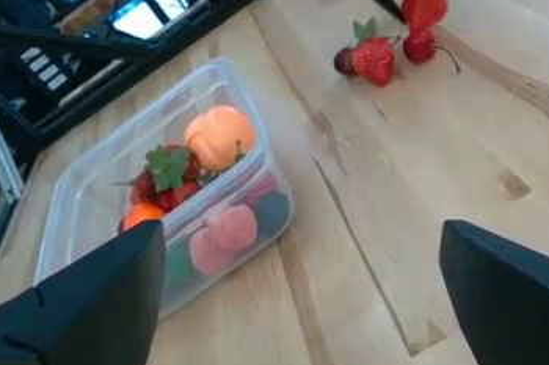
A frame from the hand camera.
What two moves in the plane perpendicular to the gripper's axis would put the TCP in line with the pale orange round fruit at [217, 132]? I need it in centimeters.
It's 5.0 centimeters left and 5.9 centimeters down in the gripper's frame.
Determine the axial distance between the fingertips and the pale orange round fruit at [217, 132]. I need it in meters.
Approximately 0.258 meters.
